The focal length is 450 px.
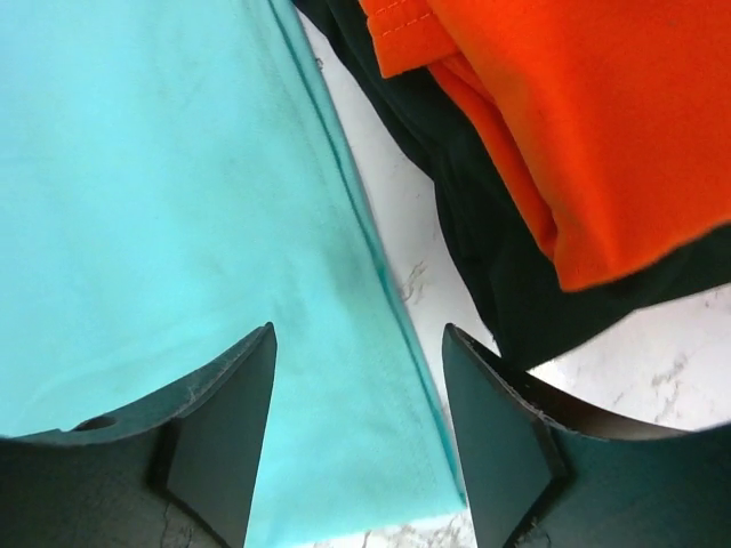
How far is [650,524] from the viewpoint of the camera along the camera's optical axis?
0.153 feet

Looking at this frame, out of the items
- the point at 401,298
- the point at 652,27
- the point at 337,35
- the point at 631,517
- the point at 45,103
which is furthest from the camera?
the point at 45,103

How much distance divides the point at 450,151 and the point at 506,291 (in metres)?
0.049

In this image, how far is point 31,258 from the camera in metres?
0.228

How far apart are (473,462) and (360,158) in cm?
12.9

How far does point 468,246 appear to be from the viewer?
0.156 metres

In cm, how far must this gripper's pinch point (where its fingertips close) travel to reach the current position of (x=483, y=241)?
5.3

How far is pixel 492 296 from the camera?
152 mm

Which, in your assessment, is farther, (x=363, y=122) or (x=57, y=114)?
(x=57, y=114)

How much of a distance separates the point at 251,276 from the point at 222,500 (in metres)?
0.126

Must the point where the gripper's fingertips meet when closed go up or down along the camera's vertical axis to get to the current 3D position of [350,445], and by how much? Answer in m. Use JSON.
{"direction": "down", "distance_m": 0.059}

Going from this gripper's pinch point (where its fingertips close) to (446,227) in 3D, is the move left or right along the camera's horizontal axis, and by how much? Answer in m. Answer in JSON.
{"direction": "right", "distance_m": 0.032}

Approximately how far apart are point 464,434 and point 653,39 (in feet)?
0.345

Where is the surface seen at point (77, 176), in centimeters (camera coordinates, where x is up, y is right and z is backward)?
(4.8, -14.0, -21.6)

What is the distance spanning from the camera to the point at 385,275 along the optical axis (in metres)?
0.194

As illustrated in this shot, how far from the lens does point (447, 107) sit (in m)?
0.140

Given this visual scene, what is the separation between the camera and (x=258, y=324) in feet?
0.684

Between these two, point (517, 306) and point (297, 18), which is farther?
point (297, 18)

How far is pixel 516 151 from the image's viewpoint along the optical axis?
0.126 m

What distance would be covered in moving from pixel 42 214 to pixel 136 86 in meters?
0.082

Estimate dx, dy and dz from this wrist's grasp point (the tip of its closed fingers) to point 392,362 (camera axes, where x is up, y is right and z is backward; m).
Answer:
(-0.018, 0.015, -0.050)

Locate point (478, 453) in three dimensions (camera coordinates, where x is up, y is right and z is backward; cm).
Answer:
(-4.1, 2.6, -10.2)

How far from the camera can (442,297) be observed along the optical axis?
191 millimetres

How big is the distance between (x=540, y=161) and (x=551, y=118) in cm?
1.0

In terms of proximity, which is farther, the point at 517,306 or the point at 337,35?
the point at 337,35

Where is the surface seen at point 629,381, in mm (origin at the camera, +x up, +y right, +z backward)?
(-44, 109, -181)

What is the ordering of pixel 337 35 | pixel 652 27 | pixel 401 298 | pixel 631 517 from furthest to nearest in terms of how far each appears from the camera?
pixel 401 298
pixel 337 35
pixel 652 27
pixel 631 517
